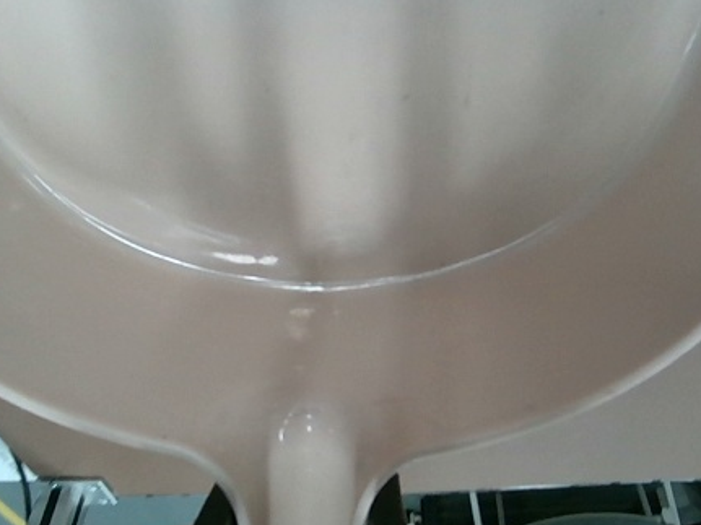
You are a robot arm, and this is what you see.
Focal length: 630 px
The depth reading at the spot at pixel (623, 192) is 16.3 cm.
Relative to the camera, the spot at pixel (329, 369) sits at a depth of 16.3 cm.
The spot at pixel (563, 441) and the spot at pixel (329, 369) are 44.9 cm apart.
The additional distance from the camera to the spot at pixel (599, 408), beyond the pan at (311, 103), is 34.3 cm.
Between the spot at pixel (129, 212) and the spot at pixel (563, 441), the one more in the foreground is the spot at pixel (129, 212).
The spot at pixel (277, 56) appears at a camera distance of 16.4 cm.
